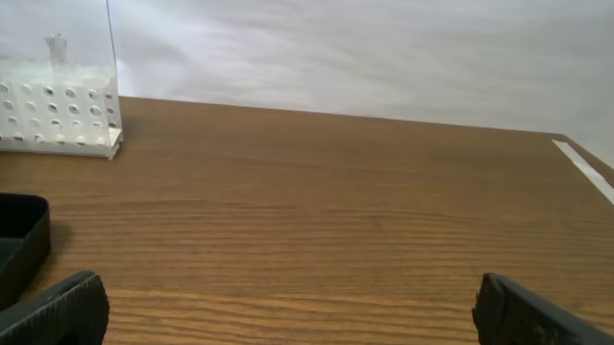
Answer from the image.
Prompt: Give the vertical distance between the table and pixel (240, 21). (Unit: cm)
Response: 12.8 cm

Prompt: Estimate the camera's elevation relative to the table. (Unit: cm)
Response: 24.9 cm

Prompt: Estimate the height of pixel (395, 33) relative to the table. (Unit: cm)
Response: 13.7 cm

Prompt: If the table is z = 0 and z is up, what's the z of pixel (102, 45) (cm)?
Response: 7.4 cm

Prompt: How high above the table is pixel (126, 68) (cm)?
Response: 4.2 cm

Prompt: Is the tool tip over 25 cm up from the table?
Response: no

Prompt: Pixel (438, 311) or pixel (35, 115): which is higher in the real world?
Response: pixel (35, 115)

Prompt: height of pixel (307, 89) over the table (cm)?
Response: 3.7 cm

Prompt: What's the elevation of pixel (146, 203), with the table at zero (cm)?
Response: 0.0 cm

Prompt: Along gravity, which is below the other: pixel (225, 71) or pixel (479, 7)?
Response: pixel (225, 71)

